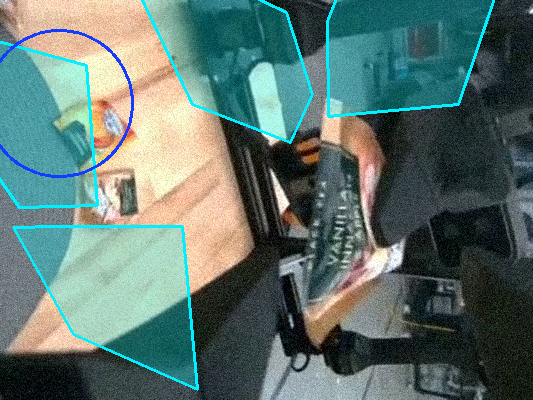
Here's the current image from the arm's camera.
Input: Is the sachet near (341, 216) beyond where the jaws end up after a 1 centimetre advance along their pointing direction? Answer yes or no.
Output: yes
